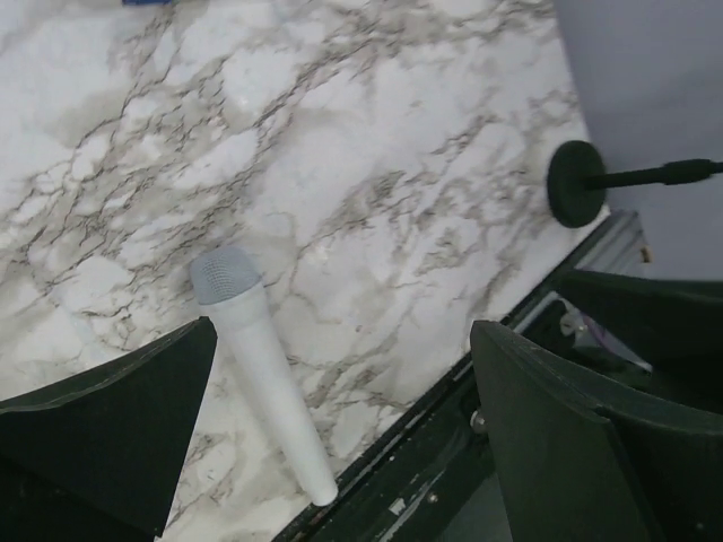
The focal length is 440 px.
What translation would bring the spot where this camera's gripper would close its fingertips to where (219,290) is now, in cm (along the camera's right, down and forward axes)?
(-9.1, -0.9, 14.8)

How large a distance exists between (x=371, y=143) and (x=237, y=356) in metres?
0.22

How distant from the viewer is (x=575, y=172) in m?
0.55

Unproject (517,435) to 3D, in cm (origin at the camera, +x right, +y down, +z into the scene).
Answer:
(3.7, 3.8, 10.7)

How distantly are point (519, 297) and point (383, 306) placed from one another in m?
0.20

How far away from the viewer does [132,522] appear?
0.313ft

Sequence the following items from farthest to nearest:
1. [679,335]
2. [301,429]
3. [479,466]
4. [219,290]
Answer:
[479,466] → [301,429] → [219,290] → [679,335]

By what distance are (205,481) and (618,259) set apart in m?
0.60

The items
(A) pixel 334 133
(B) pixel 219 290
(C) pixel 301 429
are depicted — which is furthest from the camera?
(A) pixel 334 133

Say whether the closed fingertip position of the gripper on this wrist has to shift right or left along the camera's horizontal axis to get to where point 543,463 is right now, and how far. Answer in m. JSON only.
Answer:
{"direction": "right", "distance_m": 0.044}

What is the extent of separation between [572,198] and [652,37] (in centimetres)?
19.3

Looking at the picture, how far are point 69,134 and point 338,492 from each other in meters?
0.36

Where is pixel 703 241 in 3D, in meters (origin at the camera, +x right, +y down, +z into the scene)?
(0.455, -0.048, 0.588)

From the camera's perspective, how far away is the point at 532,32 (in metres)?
0.51

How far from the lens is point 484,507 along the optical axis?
51.4 centimetres

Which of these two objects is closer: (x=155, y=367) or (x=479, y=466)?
(x=155, y=367)

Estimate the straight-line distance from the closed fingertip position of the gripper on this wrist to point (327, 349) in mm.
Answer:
250

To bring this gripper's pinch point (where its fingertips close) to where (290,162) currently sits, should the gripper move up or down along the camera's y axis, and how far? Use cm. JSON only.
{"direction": "up", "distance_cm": 11.3}

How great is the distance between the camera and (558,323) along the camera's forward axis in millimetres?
558

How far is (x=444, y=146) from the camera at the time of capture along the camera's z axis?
0.45 meters

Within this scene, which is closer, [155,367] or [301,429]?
[155,367]

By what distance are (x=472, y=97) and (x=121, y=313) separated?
38.9 centimetres

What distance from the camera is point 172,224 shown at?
0.32 metres

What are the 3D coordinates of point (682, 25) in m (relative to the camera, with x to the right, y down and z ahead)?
(0.342, -0.269, 0.470)

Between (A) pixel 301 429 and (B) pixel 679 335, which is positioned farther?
(A) pixel 301 429

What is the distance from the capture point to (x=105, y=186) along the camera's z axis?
295 millimetres

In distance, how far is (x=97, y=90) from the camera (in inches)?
11.33
